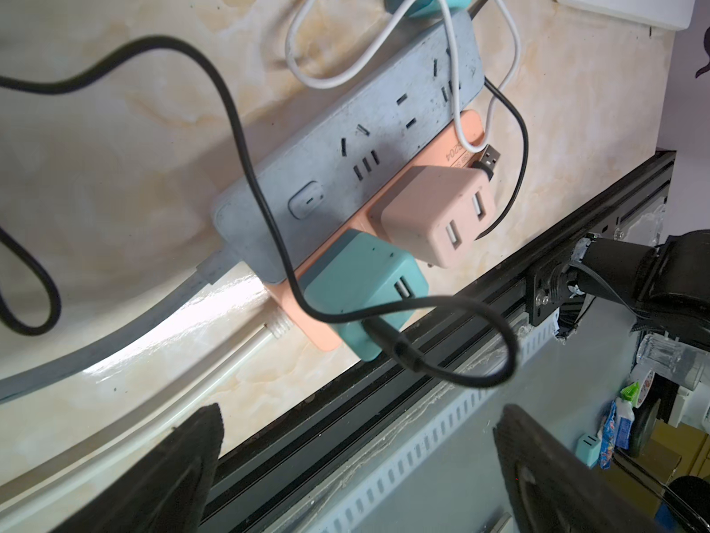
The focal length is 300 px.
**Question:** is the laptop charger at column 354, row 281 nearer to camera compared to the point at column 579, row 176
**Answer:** Yes

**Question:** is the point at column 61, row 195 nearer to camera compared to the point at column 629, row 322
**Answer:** Yes

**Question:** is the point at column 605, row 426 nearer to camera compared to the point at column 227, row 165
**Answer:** No

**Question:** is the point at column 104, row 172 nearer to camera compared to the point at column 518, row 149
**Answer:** Yes

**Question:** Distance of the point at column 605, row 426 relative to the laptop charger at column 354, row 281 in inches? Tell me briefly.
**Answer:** Close to 29.1 in.

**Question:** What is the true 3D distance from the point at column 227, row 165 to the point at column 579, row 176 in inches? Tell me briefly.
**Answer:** ~14.5 in

